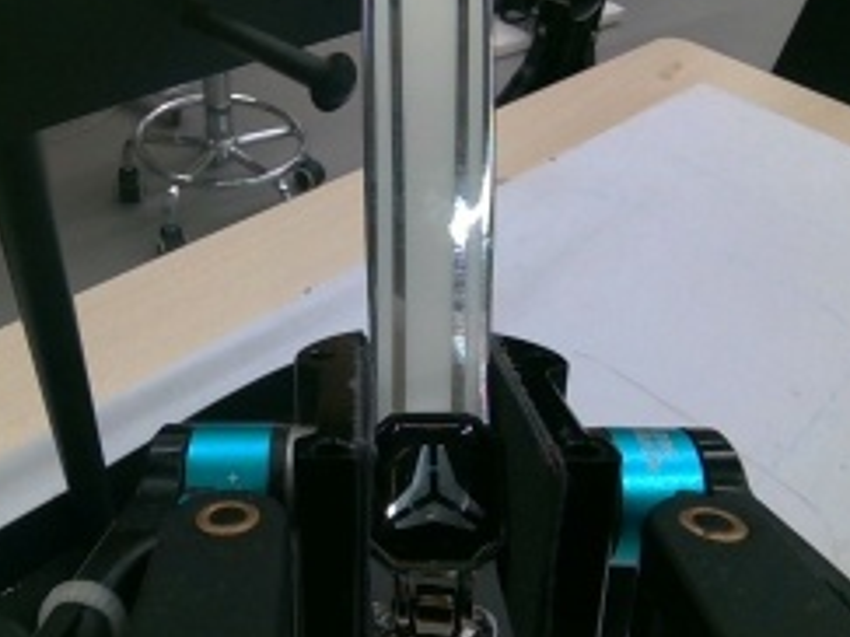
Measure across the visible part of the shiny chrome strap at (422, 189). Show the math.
True size ≈ 1.6 cm
Edge pixels: (364, 190), (493, 188)
Size in the image = √((493 - 364)² + (190 - 188)²) = 129 px
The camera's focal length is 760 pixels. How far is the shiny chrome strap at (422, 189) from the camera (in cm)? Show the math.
Distance = focal length × true size / size in the image = 760 × 1.6 / 129 = 9.4 cm
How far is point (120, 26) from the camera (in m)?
0.129
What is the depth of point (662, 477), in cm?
7.5
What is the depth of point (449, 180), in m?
0.092
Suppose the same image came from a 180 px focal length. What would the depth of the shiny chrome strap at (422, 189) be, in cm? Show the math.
Distance = focal length × true size / size in the image = 180 × 1.6 / 129 = 2.2 cm
